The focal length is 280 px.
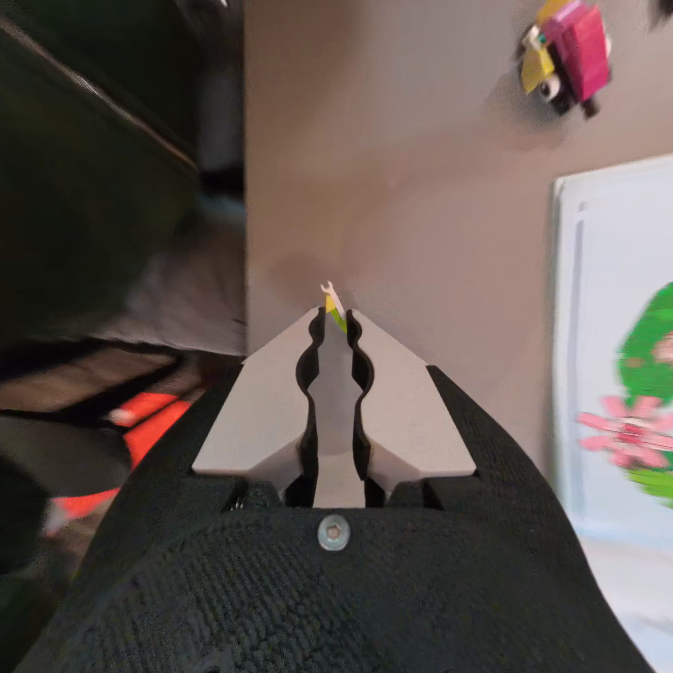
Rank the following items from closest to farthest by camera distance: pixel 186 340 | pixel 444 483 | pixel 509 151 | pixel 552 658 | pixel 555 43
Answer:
pixel 552 658 → pixel 444 483 → pixel 555 43 → pixel 509 151 → pixel 186 340

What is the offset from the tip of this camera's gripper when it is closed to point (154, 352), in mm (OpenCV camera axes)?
(-325, 42, 352)

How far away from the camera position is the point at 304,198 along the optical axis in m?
0.159

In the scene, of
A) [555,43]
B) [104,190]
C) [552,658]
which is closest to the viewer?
[552,658]

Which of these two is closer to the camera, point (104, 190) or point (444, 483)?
point (444, 483)

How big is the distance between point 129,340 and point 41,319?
0.216 meters

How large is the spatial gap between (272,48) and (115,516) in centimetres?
20.0

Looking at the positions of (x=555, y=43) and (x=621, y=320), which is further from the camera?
(x=621, y=320)

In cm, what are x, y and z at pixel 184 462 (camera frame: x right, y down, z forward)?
(-3.6, 2.9, 6.6)

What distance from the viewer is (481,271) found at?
5.78 inches

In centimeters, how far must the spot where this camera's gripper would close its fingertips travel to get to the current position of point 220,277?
18.3

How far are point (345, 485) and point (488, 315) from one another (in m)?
0.152

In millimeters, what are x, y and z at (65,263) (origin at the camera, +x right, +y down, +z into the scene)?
(-172, -46, 179)

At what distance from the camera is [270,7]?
0.451 feet

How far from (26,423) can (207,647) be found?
367mm

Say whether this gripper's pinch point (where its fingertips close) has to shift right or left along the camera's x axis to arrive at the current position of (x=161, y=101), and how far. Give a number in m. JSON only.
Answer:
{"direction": "left", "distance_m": 0.121}

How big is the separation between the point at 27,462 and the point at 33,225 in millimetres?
269

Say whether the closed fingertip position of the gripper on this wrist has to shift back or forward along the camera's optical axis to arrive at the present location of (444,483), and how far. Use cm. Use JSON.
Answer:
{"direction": "back", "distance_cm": 9.2}

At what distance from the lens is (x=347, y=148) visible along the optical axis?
147 mm

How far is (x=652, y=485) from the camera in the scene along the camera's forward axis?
0.465ft

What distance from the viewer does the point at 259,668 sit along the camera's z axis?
0.037 metres

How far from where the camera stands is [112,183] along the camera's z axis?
182mm

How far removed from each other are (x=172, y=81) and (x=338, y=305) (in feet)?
0.668

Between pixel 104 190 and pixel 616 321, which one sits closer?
pixel 616 321

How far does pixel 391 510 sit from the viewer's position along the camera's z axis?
5.3cm

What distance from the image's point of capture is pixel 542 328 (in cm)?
14.7

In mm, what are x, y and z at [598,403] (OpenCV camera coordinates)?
(134, 34, 144)
